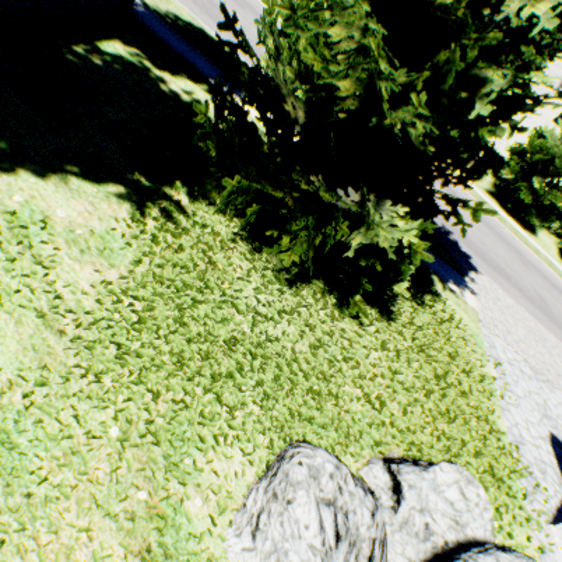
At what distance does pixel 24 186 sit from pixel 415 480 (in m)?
5.52

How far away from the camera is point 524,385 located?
10729 mm

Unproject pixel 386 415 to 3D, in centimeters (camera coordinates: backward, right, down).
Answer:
(-634, 151, 195)

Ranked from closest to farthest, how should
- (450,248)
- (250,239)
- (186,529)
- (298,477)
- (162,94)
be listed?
(186,529), (298,477), (250,239), (162,94), (450,248)

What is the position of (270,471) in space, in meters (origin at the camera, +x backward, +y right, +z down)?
(-4.19, -0.11, 1.85)

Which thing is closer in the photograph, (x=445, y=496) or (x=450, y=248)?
(x=445, y=496)

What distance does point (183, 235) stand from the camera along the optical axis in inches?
244

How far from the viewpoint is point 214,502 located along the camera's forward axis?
12.9 feet

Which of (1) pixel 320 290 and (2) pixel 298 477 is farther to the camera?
(1) pixel 320 290

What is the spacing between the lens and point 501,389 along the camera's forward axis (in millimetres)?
9672

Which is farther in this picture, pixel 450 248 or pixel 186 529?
pixel 450 248

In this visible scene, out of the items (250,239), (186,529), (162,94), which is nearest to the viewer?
(186,529)

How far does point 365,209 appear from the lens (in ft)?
21.3

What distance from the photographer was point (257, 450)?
4.59 metres

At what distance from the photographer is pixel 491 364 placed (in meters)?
10.3

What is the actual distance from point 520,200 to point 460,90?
962 inches

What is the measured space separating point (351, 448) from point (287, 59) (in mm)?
5517

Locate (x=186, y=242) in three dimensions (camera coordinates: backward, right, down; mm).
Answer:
(-6123, -1297, -502)

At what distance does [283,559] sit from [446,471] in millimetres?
2747

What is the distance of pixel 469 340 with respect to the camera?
10.2 m

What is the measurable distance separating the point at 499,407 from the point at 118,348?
789 centimetres

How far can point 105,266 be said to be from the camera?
4.96 metres

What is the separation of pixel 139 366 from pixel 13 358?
109 cm
